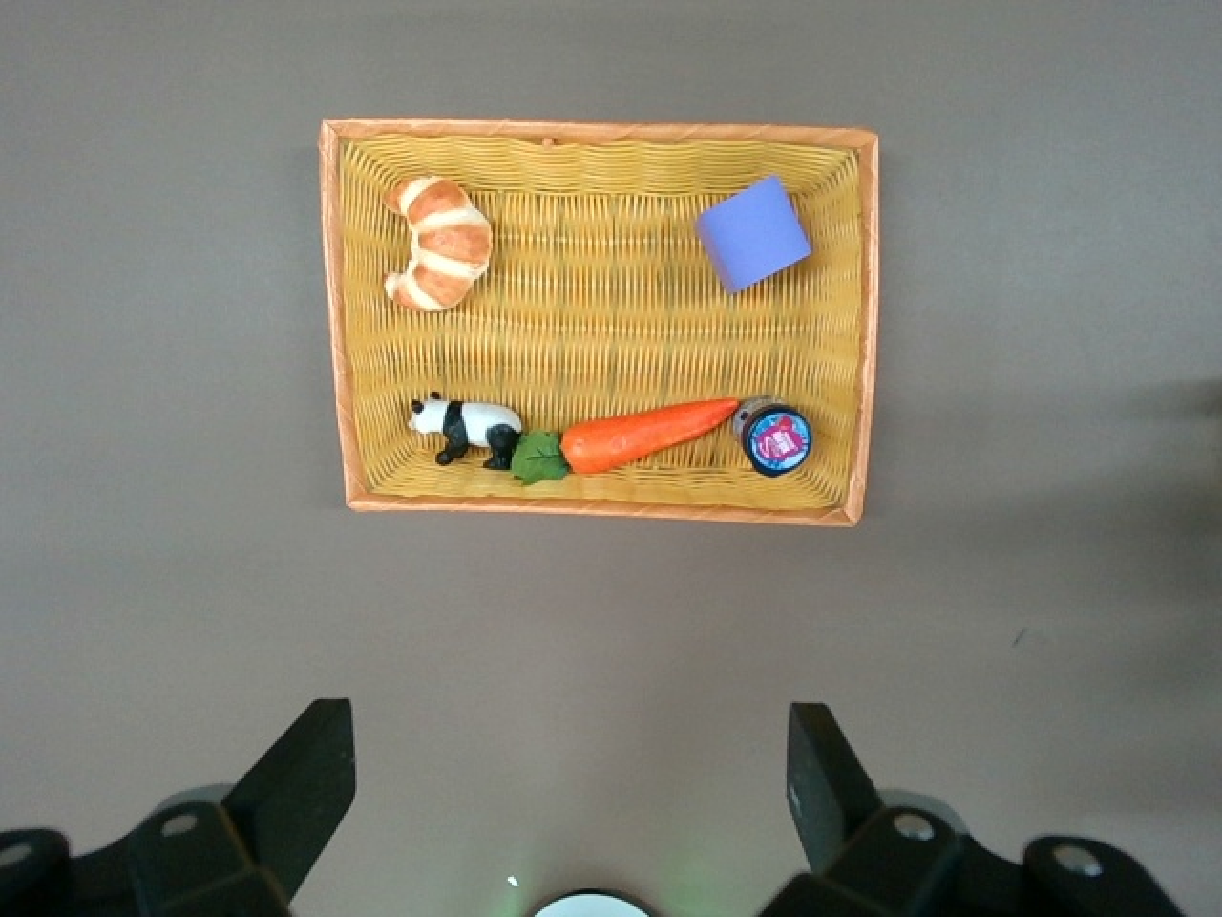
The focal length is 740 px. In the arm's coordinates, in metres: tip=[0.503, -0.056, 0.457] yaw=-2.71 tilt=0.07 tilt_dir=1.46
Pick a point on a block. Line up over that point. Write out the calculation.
Block: at (753, 237)
Going straight down, the gripper lands at: (622, 465)
Offset right in the picture ≈ 0.097 m
Offset up in the picture ≈ 0.167 m
Picture right, in the arm's axes = (cos(yaw), sin(yaw)) = (cos(-2.71), sin(-2.71)) = (-0.908, -0.418)
Picture up, in the arm's axes = (-sin(yaw), cos(yaw)) = (0.418, -0.908)
Move = offset right * picture right + offset up * picture up = 0.097 * (-0.908, -0.418) + 0.167 * (0.418, -0.908) = (-0.018, -0.192) m
Goal = tip + move = (0.503, -0.056) + (-0.018, -0.192) = (0.485, -0.248) m
Distance to move = sqrt((-0.018)^2 + (-0.192)^2) = 0.193 m
Lined up already (within 0.02 m)? 0.193 >= 0.02, so no
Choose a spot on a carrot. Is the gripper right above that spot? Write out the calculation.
Carrot: at (604, 444)
Going straight down, the gripper lands at: (622, 465)
Offset right in the picture ≈ -0.014 m
Offset up in the picture ≈ 0.018 m
Picture right, in the arm's axes = (cos(yaw), sin(yaw)) = (cos(-2.71), sin(-2.71)) = (-0.908, -0.418)
Picture up, in the arm's axes = (-sin(yaw), cos(yaw)) = (0.418, -0.908)
Move = offset right * picture right + offset up * picture up = -0.014 * (-0.908, -0.418) + 0.018 * (0.418, -0.908) = (0.020, -0.010) m
Goal = tip + move = (0.503, -0.056) + (0.020, -0.010) = (0.523, -0.066) m
Distance to move = sqrt(0.020^2 + (-0.010)^2) = 0.022 m
Lined up (within 0.02 m)? 0.022 >= 0.02, so no
